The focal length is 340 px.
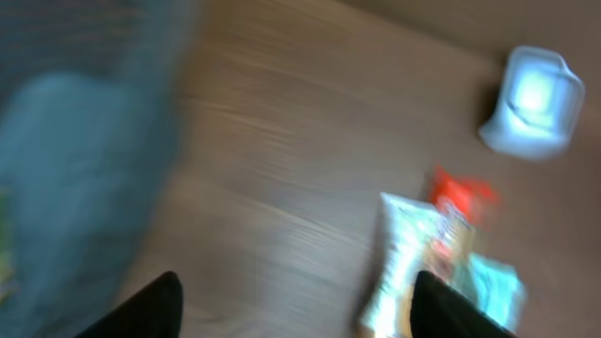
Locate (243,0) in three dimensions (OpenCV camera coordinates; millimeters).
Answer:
(-96, -284, 571)

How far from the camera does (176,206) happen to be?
1.569ft

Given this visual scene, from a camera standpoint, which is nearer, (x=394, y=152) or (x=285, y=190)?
(x=285, y=190)

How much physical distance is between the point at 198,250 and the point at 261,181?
13.1 cm

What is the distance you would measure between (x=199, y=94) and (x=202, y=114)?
0.110ft

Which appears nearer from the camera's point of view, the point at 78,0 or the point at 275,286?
the point at 275,286

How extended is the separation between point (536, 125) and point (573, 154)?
134mm

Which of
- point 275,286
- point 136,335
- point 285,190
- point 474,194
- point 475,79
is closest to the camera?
point 136,335

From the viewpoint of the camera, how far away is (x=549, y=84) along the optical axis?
50.7 cm

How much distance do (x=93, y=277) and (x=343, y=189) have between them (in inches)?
14.11

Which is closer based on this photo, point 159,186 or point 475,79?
point 159,186

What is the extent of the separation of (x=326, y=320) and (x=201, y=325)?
0.552 ft

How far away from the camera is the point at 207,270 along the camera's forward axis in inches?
18.23

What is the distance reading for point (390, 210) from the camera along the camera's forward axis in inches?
20.05

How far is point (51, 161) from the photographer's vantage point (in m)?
0.44

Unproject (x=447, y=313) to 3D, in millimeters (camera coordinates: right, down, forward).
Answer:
(30, 30, 70)

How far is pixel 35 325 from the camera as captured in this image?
39.3 centimetres

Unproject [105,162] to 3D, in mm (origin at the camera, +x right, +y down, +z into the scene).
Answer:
(-265, -9, 451)

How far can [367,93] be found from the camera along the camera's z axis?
55.8 cm

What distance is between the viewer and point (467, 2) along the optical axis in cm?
60.0

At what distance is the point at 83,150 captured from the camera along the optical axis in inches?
17.60

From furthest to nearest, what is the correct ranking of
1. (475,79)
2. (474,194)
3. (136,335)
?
(475,79), (474,194), (136,335)

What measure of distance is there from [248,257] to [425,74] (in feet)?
1.37
